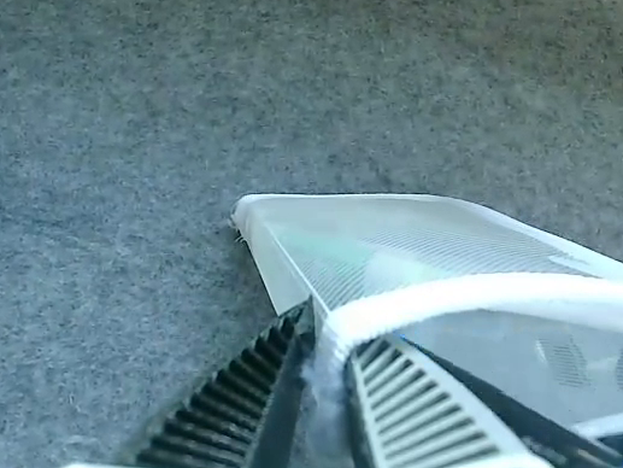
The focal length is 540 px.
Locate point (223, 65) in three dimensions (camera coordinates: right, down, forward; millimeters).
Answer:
(-54, -104, 341)

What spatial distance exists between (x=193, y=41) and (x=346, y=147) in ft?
0.381

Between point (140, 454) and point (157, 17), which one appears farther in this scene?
point (157, 17)

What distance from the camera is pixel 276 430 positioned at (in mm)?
102

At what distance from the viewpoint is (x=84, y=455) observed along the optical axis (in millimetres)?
261

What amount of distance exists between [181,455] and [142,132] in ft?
0.863

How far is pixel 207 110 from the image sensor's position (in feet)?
1.083

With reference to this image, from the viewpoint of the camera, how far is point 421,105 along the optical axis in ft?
1.151

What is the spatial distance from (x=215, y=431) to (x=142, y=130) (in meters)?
0.259

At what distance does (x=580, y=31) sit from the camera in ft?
1.276

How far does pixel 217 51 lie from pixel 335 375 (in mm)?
276

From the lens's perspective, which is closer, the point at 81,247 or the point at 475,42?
the point at 81,247

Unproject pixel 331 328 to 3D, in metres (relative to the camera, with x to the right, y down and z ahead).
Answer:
(0.005, 0.021, 0.120)

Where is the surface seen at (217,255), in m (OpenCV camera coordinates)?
(-0.052, 0.012, 0.302)

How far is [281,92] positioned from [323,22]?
6.2 centimetres

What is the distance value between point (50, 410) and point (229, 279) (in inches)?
4.13

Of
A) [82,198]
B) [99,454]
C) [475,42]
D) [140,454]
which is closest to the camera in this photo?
[140,454]

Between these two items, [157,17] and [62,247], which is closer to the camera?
[62,247]

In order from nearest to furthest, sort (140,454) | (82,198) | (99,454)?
(140,454) < (99,454) < (82,198)

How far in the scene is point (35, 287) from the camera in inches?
11.27

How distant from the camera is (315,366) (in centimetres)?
12.0

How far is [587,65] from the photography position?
1.248 feet

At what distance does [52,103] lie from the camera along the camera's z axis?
0.320 m
